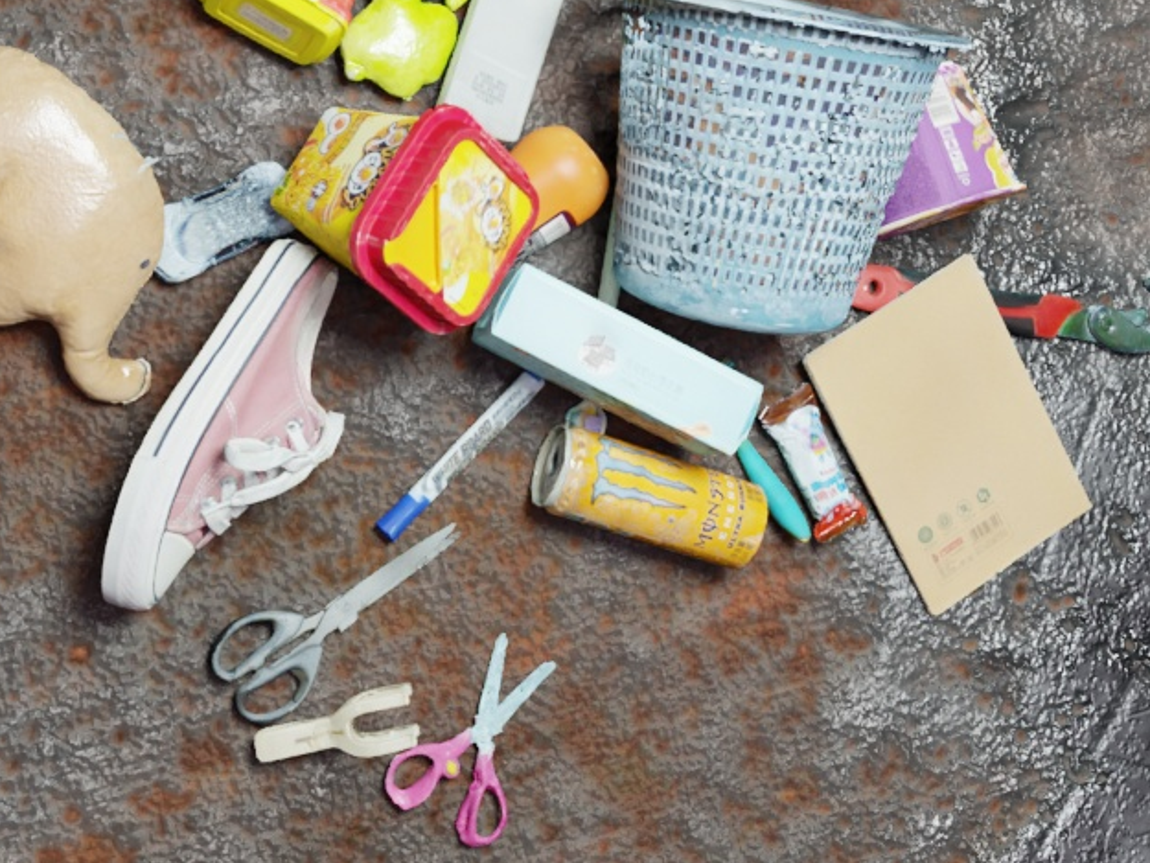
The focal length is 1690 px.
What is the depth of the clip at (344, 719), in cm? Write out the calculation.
Opposite edges: (255, 756), (419, 725)
True size parallel to the image plane ≈ 10.1 cm
Size in pixels = √((419 - 255)² + (756 - 725)²) = 167 px
Distance = focal length · true size / size in pixels = 1690 · 10.1 / 167 = 102.2 cm
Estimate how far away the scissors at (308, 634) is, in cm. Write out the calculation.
Opposite edges: (449, 525), (261, 725)
True size parallel to the image plane ≈ 17.1 cm
Size in pixels = √((449 - 261)² + (725 - 525)²) = 274 px
Distance = focal length · true size / size in pixels = 1690 · 17.1 / 274 = 105.5 cm
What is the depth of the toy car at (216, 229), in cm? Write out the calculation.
Opposite edges: (156, 277), (285, 219)
True size parallel to the image plane ≈ 8.7 cm
Size in pixels = √((285 - 156)² + (277 - 219)²) = 141 px
Distance = focal length · true size / size in pixels = 1690 · 8.7 / 141 = 104.3 cm
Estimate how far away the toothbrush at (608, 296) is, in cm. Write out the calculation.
Opposite edges: (611, 247), (573, 426)
True size parallel to the image plane ≈ 12.1 cm
Size in pixels = √((611 - 573)² + (426 - 247)²) = 183 px
Distance = focal length · true size / size in pixels = 1690 · 12.1 / 183 = 111.7 cm
